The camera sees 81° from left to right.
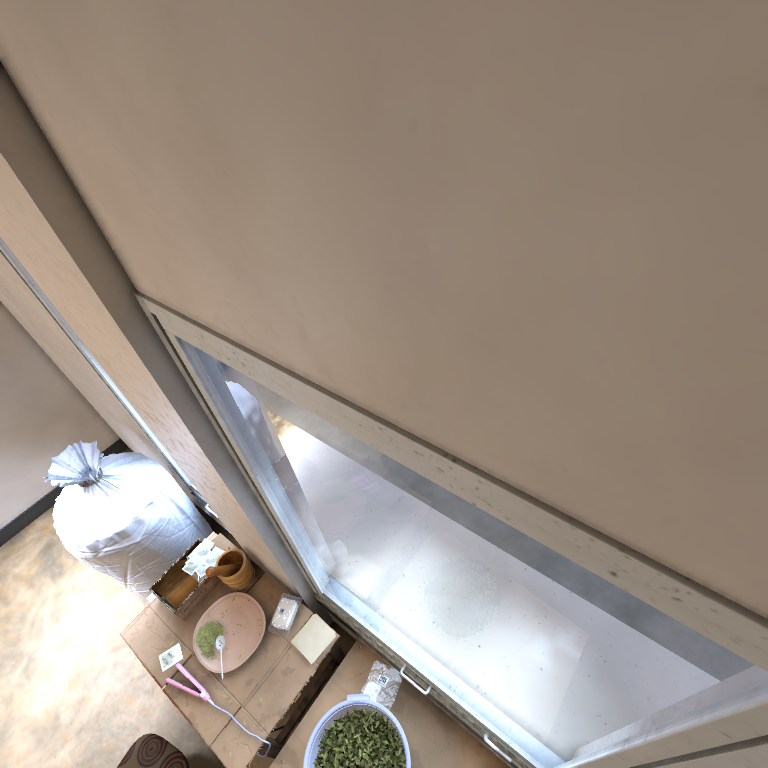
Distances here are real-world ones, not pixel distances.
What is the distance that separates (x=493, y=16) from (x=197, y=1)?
20.7 cm

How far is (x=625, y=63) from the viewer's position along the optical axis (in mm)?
176

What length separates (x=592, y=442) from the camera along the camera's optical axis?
0.317 metres

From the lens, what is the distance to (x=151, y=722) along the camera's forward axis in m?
1.790

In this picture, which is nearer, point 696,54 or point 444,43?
point 696,54

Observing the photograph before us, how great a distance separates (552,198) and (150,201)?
1.488 feet

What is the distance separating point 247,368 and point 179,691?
1.438m

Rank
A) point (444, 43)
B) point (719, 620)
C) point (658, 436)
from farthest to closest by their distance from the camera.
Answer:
point (719, 620) → point (658, 436) → point (444, 43)

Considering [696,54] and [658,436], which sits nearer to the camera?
[696,54]

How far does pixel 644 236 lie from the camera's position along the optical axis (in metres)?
0.211

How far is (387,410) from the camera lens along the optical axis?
47.0 cm

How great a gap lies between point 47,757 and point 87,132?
2.362 metres

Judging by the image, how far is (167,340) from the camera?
77.7cm

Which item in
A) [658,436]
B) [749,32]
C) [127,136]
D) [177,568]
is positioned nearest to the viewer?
[749,32]

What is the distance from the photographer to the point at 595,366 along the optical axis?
0.275 meters

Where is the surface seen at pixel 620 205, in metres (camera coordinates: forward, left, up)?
(0.209, -0.111, 0.084)

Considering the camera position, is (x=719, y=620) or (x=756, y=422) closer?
(x=756, y=422)

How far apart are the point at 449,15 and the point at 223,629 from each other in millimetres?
1853

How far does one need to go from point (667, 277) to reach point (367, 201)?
18.7cm

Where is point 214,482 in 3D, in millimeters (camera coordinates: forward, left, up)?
(1162, 441, -256)

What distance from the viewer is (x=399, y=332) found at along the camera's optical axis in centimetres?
37.3

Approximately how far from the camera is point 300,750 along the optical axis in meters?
1.468

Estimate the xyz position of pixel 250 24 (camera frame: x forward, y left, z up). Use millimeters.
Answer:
(270, 81, 218)
